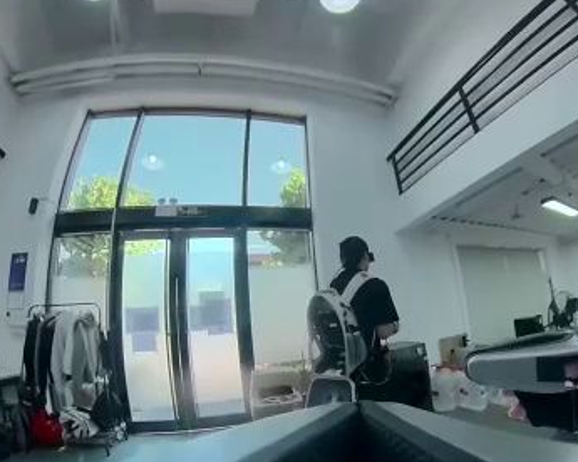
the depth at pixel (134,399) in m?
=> 2.98
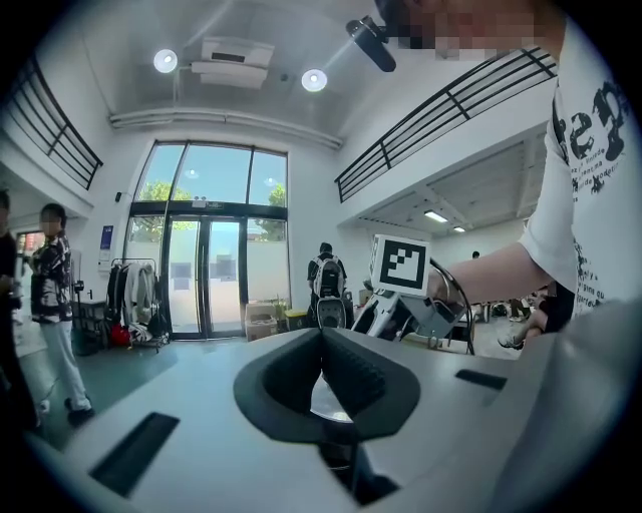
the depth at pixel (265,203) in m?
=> 3.82
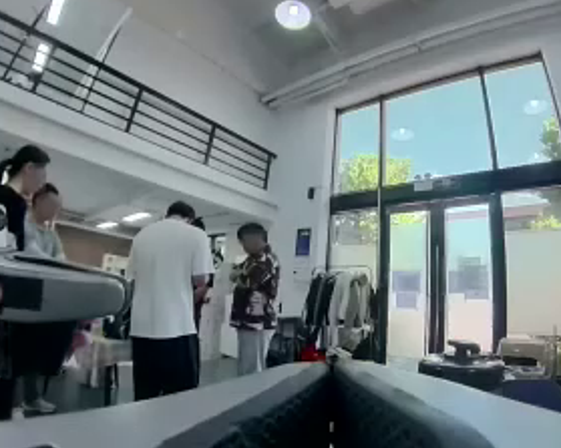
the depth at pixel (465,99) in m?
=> 4.43
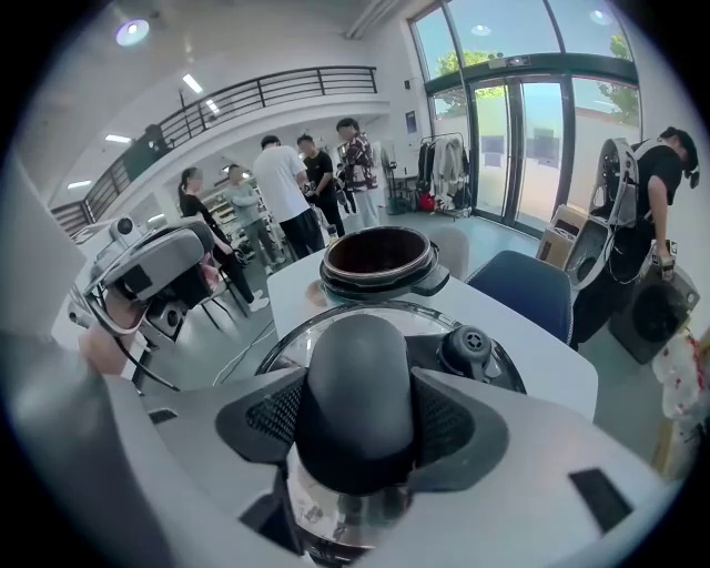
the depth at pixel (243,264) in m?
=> 3.46
